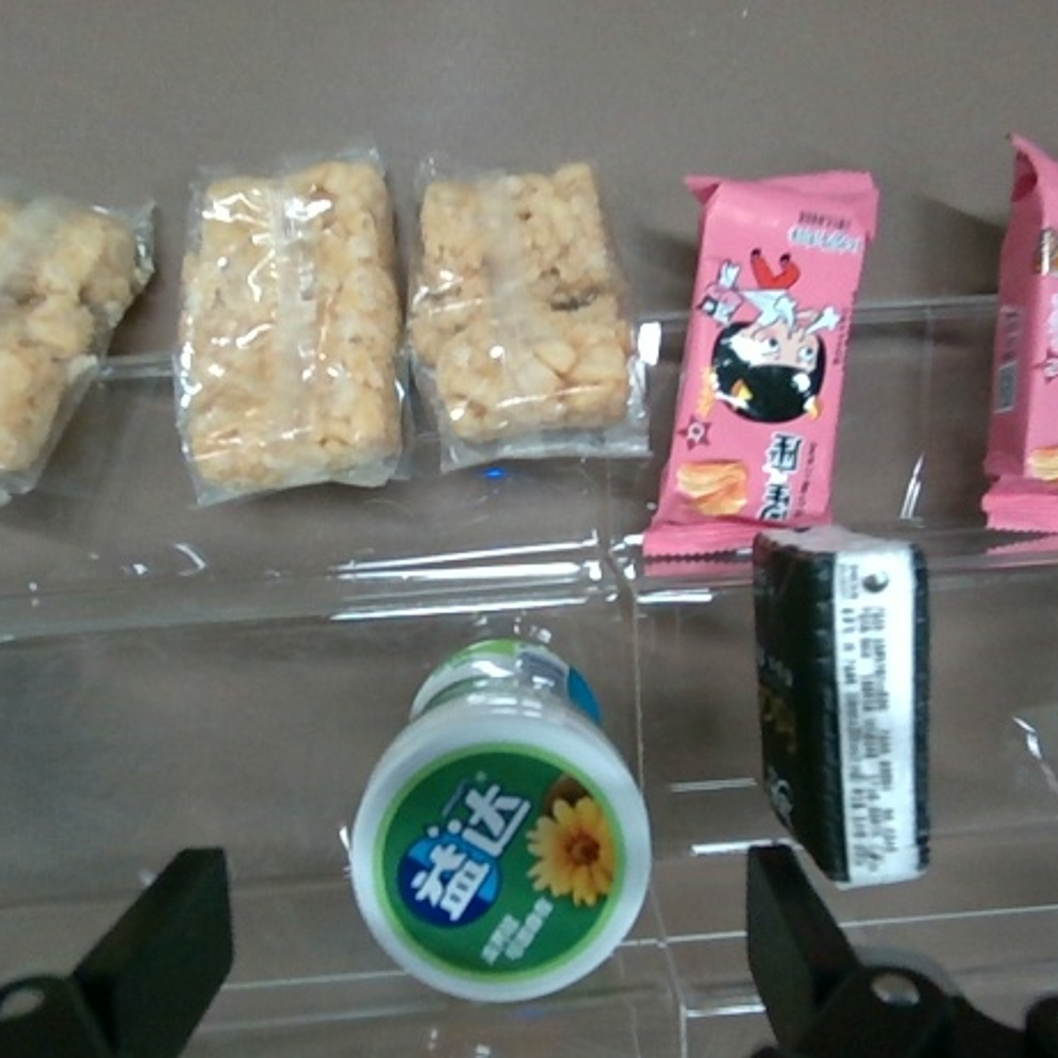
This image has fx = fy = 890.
To grasp the green gum, the gripper must open about 54 millimetres.
The direct distance between the black packet located at [845, 701] and the green gum located at [499, 852] works out to 81 millimetres.
From the lens, the black packet is about 188 millimetres away.
